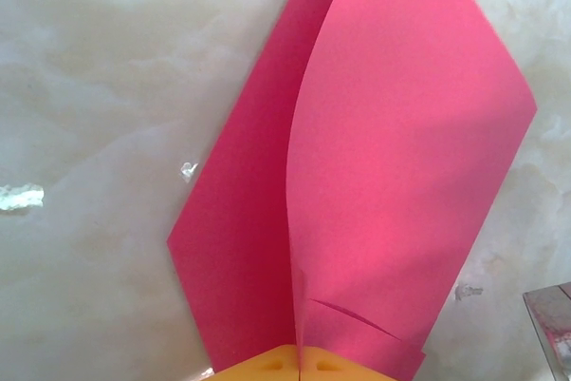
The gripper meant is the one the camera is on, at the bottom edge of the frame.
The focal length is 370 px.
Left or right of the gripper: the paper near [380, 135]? Pretty sure it's right.
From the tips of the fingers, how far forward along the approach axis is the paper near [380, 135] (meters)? It's 0.042 meters.
